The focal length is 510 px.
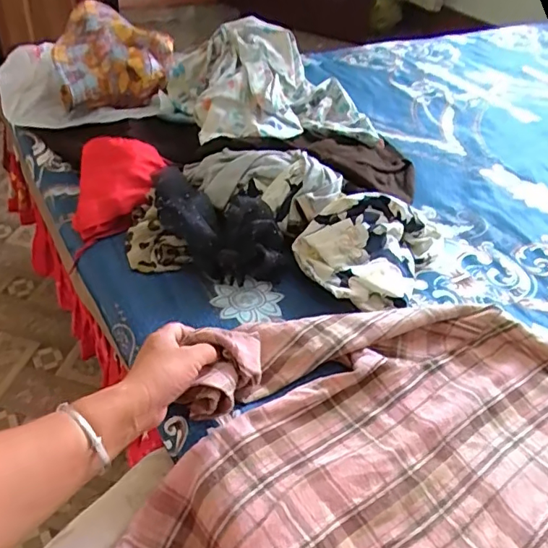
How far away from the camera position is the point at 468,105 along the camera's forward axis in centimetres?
113.7

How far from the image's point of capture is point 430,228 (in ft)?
2.459

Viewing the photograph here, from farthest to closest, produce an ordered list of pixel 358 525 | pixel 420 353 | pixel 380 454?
pixel 420 353, pixel 380 454, pixel 358 525

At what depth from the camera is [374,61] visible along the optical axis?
124.9 centimetres

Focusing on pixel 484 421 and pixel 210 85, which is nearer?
pixel 484 421

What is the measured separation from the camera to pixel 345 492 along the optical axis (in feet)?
1.527

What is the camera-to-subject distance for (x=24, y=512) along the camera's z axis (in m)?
0.350

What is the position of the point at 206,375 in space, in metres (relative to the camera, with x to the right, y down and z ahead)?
(-0.066, 0.099, 0.499)

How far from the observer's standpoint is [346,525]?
1.470 ft

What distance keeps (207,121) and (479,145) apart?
0.549 metres

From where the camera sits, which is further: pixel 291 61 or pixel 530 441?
pixel 291 61

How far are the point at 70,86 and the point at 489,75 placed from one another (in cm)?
98.7

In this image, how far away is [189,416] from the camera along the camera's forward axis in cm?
51.2

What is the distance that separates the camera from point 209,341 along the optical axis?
51.8 cm

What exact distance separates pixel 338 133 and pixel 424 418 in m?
0.550

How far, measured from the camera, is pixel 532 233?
31.66 inches

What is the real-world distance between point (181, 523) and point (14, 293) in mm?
982

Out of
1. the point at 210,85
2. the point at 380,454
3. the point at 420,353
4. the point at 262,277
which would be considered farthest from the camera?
the point at 210,85

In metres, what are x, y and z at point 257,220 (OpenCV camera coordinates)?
(-0.020, -0.065, 0.627)

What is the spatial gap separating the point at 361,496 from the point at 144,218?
1.426 ft

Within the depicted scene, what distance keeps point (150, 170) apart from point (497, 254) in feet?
1.723

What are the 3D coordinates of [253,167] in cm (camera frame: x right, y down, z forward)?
(-2.8, -14.7, 70.3)

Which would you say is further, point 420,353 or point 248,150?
point 248,150
